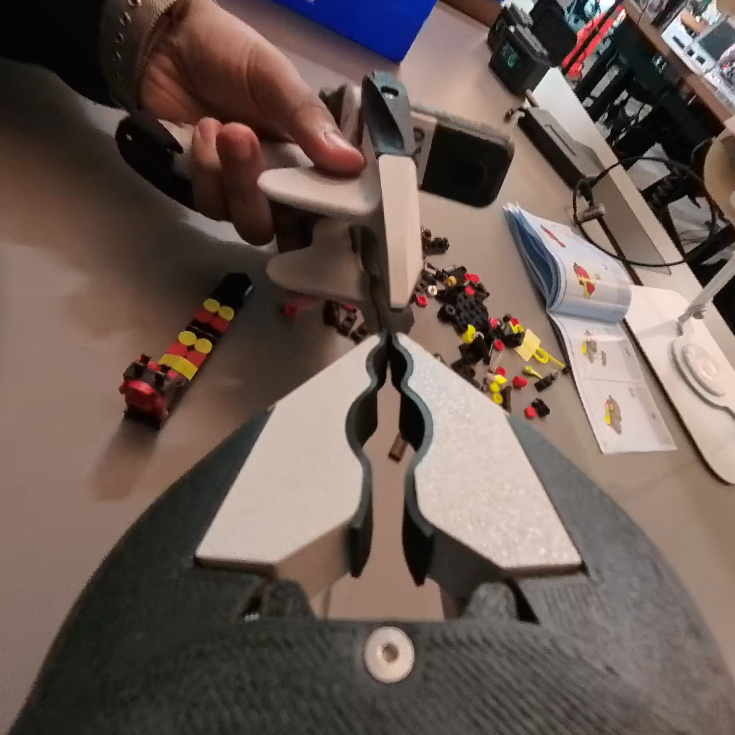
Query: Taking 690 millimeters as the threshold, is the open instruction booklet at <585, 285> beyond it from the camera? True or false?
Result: false
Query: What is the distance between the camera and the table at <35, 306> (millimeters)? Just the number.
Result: 198
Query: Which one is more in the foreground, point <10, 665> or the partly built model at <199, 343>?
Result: point <10, 665>
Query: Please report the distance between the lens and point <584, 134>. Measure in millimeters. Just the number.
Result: 653
